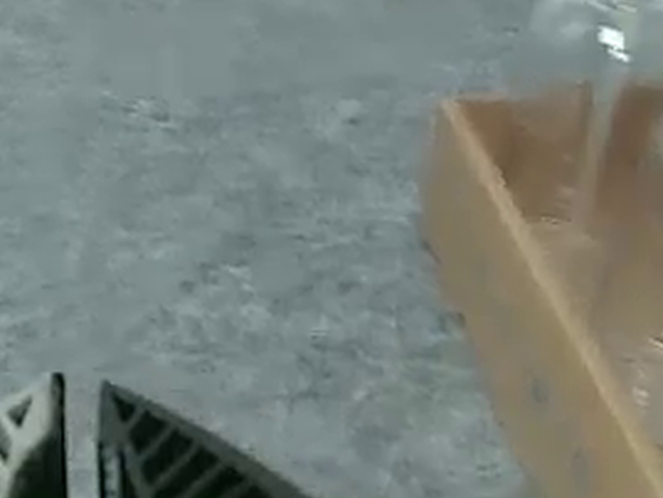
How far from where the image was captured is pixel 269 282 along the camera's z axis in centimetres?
34.0

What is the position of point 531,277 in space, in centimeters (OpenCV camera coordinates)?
(4.9, 0.7, 28.5)

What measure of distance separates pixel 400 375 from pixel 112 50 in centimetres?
18.5

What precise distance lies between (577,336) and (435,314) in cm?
7.6

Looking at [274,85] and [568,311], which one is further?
[274,85]

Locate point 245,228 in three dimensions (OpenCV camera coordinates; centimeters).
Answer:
(-2.8, -0.7, 35.7)

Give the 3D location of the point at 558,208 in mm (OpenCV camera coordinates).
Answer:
(70, -13, 360)

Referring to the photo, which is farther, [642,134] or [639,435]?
[642,134]

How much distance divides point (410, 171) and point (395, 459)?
122 mm

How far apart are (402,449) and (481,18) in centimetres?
23.1

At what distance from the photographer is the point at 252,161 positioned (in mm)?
383

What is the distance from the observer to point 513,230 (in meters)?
0.294

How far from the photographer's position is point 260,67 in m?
0.425

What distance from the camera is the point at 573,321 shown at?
272 millimetres

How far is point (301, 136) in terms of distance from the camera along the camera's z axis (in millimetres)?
397

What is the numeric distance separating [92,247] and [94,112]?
0.235 feet

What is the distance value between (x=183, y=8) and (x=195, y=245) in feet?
0.469

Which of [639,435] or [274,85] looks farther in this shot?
[274,85]

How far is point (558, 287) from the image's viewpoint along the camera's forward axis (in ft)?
0.916

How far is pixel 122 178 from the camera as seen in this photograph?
368 mm

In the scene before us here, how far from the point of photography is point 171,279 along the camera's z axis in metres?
0.336
